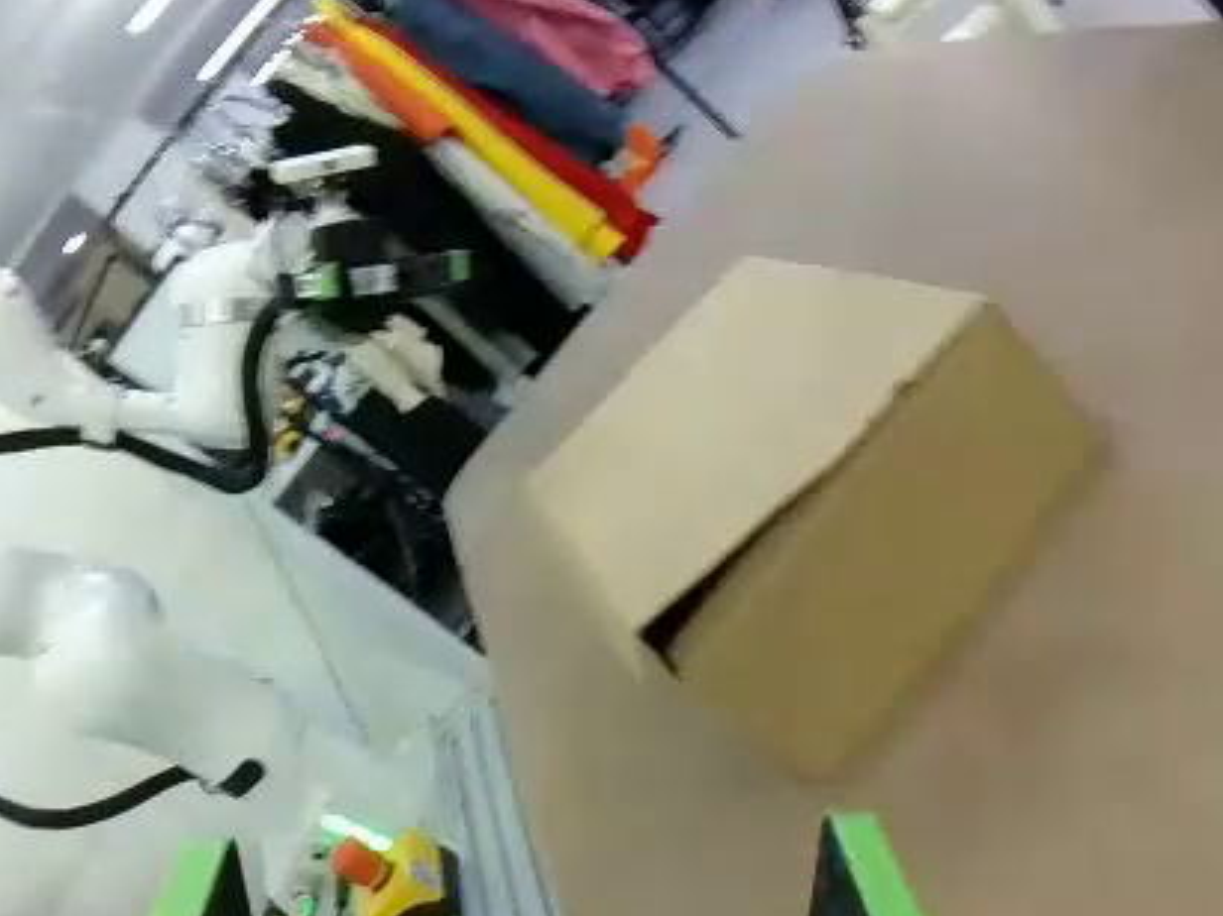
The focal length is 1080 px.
Could you tell me the width of the cardboard at (x=819, y=474)?
[A] 7.1 inches [B] 3.9 inches [C] 12.9 inches [D] 23.6 inches
Answer: A
